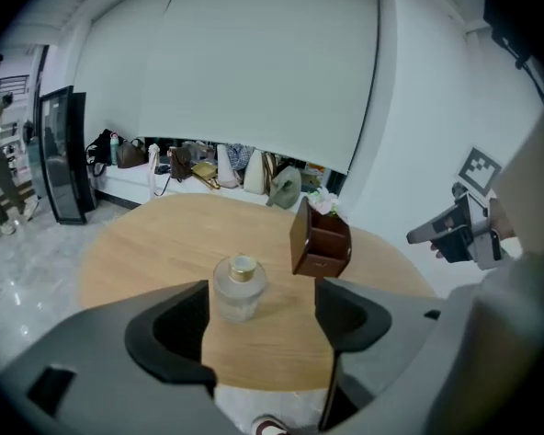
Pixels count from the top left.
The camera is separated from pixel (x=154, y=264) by 8.0 inches.
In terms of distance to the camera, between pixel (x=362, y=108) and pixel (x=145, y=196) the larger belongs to pixel (x=145, y=196).
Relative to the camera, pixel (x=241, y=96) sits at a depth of 26.8 inches.
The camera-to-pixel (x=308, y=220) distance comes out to 10.5 inches.
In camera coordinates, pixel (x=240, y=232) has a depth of 14.0 inches.
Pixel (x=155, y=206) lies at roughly 13.6 inches from the camera.
